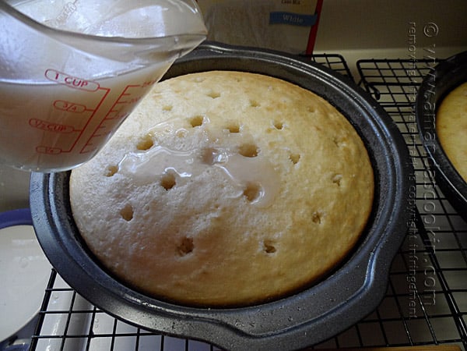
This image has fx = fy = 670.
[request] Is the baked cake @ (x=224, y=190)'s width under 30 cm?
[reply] Yes
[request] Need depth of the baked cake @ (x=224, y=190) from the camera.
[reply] 48.2 cm
